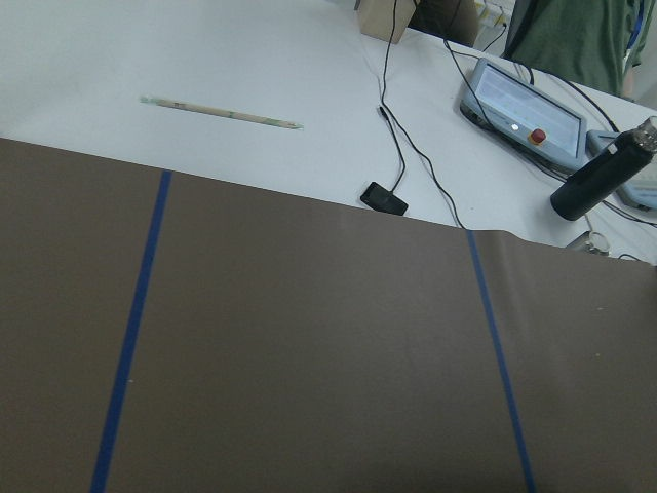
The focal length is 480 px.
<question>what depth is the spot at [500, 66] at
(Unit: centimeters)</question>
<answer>116.7 cm</answer>
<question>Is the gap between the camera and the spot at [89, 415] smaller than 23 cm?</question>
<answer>No</answer>
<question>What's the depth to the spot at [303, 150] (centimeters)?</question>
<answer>76.6 cm</answer>
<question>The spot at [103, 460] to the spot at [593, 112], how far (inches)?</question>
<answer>52.0 in</answer>
